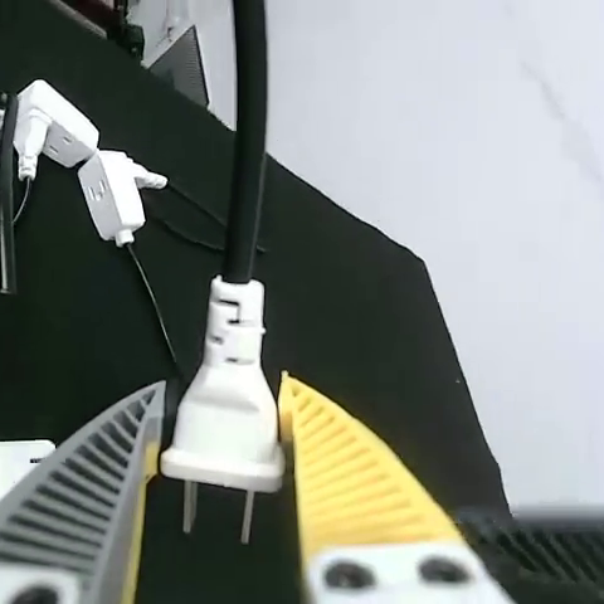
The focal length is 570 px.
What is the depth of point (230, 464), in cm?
11.1
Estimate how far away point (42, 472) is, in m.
0.094
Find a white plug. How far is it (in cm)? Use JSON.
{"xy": [227, 446], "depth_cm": 11.2}
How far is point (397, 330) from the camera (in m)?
0.619
